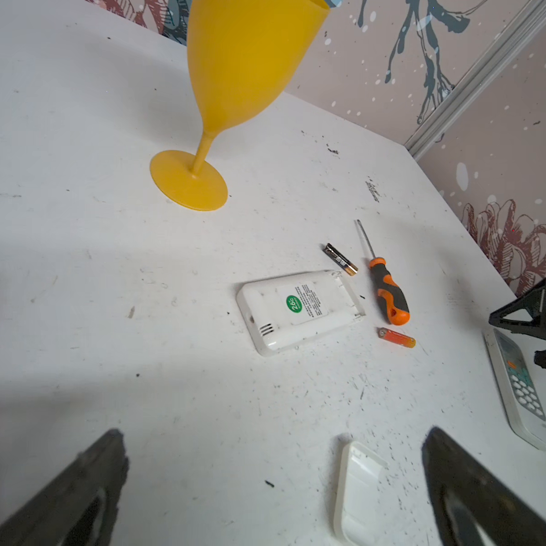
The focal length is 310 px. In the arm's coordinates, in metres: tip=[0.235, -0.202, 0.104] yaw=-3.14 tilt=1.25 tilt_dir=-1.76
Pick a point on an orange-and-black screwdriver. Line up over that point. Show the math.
Orange-and-black screwdriver: at (388, 290)
Going straight down, the gripper lands at: (176, 493)
Offset right in the image ≈ 0.190 m
Offset up in the image ≈ 0.178 m
Image right, in the arm's axes = (cos(yaw), sin(yaw)) = (cos(-3.14), sin(-3.14)) = (-1.000, -0.002)
Image up, in the arm's axes = (-sin(yaw), cos(yaw)) = (0.002, -1.000)
Move = offset right × image right + offset up × image up = 0.190 × (-1.000, -0.002) + 0.178 × (0.002, -1.000) = (-0.190, -0.178) m
New position = tip + move = (0.235, -0.202) + (-0.190, -0.178) = (0.045, -0.380) m
Distance to move = √((-0.190)² + (-0.178)²) = 0.260 m
Lined up before moving (within 0.02 m)? 0.260 ≥ 0.02, so no
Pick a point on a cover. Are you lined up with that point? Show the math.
Cover: at (357, 492)
Going straight down, the gripper lands at: (176, 493)
Offset right in the image ≈ 0.120 m
Offset up in the image ≈ 0.007 m
Image right, in the arm's axes = (cos(yaw), sin(yaw)) = (cos(-3.14), sin(-3.14)) = (-1.000, -0.002)
Image up, in the arm's axes = (-sin(yaw), cos(yaw)) = (0.002, -1.000)
Move = offset right × image right + offset up × image up = 0.120 × (-1.000, -0.002) + 0.007 × (0.002, -1.000) = (-0.120, -0.007) m
New position = tip + move = (0.235, -0.202) + (-0.120, -0.007) = (0.115, -0.209) m
Distance to move = √((-0.120)² + (-0.007)²) = 0.120 m
Lined up (within 0.02 m)? 0.120 ≥ 0.02, so no
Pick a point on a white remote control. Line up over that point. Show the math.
White remote control: at (298, 310)
Going straight down, the gripper lands at: (176, 493)
Offset right in the image ≈ 0.070 m
Offset up in the image ≈ 0.116 m
Image right, in the arm's axes = (cos(yaw), sin(yaw)) = (cos(-3.14), sin(-3.14)) = (-1.000, -0.002)
Image up, in the arm's axes = (-sin(yaw), cos(yaw)) = (0.002, -1.000)
Move = offset right × image right + offset up × image up = 0.070 × (-1.000, -0.002) + 0.116 × (0.002, -1.000) = (-0.070, -0.116) m
New position = tip + move = (0.235, -0.202) + (-0.070, -0.116) = (0.165, -0.318) m
Distance to move = √((-0.070)² + (-0.116)²) = 0.135 m
Lined up before moving (within 0.02 m)? 0.135 ≥ 0.02, so no
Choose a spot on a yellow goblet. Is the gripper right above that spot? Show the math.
Yellow goblet: at (243, 71)
Going straight down, the gripper lands at: (176, 493)
Offset right in the image ≈ -0.031 m (as if seen from straight overhead; perspective puts the point's pixel right of the landing spot)
Offset up in the image ≈ 0.193 m
Image right, in the arm's axes = (cos(yaw), sin(yaw)) = (cos(-3.14), sin(-3.14)) = (-1.000, -0.002)
Image up, in the arm's axes = (-sin(yaw), cos(yaw)) = (0.002, -1.000)
Move = offset right × image right + offset up × image up = -0.031 × (-1.000, -0.002) + 0.193 × (0.002, -1.000) = (0.031, -0.193) m
New position = tip + move = (0.235, -0.202) + (0.031, -0.193) = (0.266, -0.395) m
Distance to move = √(0.031² + (-0.193)²) = 0.195 m
Lined up (within 0.02 m)? 0.195 ≥ 0.02, so no
